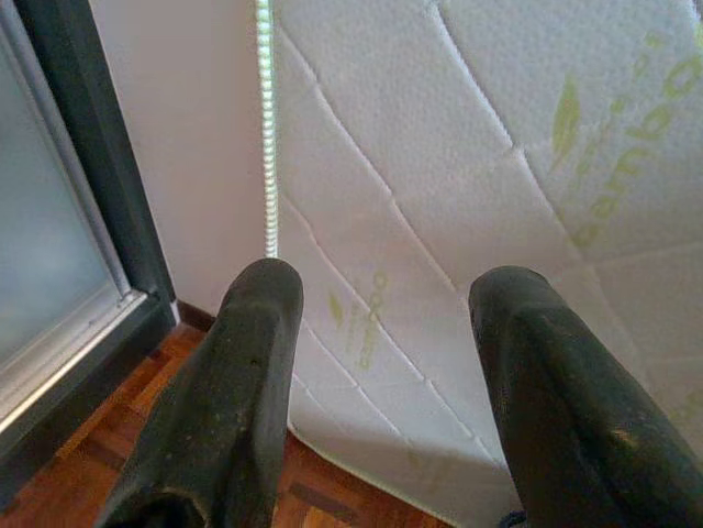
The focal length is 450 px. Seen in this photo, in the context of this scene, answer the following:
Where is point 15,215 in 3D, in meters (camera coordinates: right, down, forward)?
(-0.479, -0.068, 0.626)

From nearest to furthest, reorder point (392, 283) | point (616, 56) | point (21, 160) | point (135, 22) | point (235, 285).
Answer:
point (235, 285) < point (616, 56) < point (392, 283) < point (135, 22) < point (21, 160)

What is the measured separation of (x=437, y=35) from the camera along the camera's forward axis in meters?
0.27

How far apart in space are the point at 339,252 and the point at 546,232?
0.18 meters

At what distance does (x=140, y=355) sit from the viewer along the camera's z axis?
0.84 meters

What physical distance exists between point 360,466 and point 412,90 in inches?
23.93

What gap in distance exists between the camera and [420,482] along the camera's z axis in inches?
25.87

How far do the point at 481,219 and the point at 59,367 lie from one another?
736mm

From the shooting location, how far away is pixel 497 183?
0.31 metres

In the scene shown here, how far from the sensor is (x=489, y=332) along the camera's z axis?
3.69 inches

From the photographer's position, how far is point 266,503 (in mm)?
67

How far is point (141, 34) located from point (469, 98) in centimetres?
41.8

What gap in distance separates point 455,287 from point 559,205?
0.12 m

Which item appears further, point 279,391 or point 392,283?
point 392,283

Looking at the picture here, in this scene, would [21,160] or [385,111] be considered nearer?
[385,111]

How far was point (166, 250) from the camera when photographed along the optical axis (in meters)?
0.79

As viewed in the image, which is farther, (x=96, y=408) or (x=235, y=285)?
(x=96, y=408)

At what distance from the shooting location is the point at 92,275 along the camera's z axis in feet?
2.56

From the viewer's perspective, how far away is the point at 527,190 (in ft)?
1.00

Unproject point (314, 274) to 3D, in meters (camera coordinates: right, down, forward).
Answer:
(-0.042, 0.011, 0.458)

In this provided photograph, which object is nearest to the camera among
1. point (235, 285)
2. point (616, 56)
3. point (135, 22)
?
point (235, 285)

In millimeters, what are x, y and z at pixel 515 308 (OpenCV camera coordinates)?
(29, 8, 82)

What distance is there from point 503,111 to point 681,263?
0.15m
